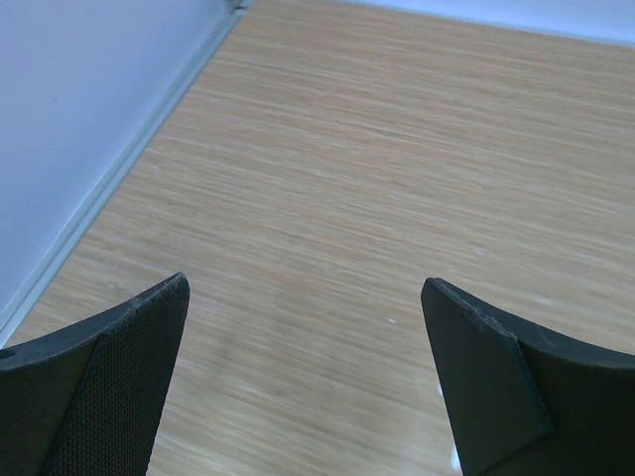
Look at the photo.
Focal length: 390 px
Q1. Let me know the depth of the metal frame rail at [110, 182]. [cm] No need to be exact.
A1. 38 cm

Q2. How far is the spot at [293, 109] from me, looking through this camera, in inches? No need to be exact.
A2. 16 in

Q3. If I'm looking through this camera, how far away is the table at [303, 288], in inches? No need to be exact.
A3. 12 in

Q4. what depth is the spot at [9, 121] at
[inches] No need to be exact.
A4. 12 in

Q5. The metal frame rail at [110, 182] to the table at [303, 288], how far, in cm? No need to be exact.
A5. 23 cm

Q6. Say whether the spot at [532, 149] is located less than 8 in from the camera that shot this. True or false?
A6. false

